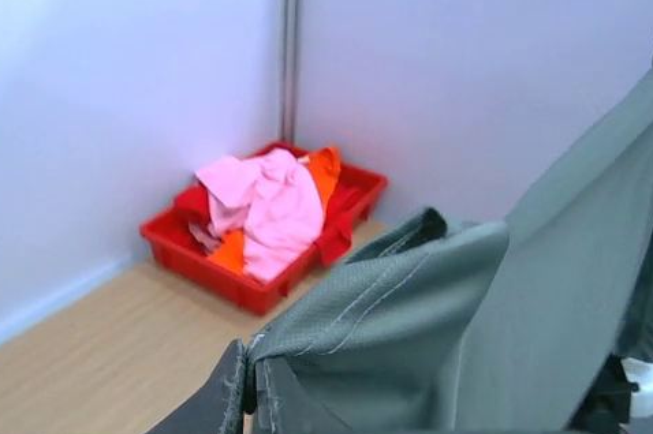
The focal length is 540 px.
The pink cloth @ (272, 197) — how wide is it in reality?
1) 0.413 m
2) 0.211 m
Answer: 2) 0.211 m
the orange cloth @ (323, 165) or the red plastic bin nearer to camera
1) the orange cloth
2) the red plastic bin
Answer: 2) the red plastic bin
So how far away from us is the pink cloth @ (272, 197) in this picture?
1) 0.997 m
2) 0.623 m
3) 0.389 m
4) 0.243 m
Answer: 1) 0.997 m
